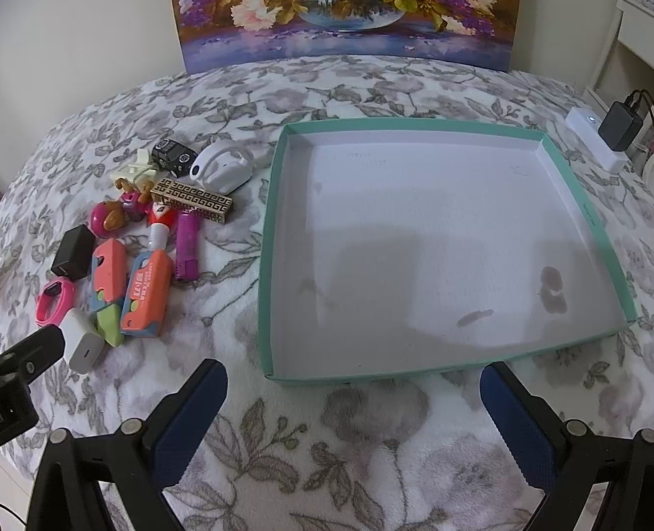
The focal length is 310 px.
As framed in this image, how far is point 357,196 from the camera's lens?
10.14 inches

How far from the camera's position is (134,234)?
0.872 feet

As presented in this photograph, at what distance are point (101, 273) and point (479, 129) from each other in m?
0.399

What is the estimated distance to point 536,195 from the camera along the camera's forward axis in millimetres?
249

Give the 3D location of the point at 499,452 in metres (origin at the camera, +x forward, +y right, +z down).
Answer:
(0.149, 0.111, 0.124)

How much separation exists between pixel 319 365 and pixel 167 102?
1.573ft

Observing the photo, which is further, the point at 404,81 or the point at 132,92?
the point at 132,92

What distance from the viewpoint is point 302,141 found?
28.9 cm

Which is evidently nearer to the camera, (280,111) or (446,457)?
(446,457)

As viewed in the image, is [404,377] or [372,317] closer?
[404,377]

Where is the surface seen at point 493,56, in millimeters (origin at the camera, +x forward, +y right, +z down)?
(381, 281, -372)

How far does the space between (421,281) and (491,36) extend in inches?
18.68

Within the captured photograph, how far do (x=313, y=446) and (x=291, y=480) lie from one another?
28 mm

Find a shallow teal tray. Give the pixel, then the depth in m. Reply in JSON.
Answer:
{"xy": [588, 206], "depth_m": 0.210}

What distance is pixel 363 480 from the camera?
152mm

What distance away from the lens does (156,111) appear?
39.6 cm

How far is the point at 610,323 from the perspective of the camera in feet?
0.582

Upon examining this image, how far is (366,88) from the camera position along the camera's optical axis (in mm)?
355
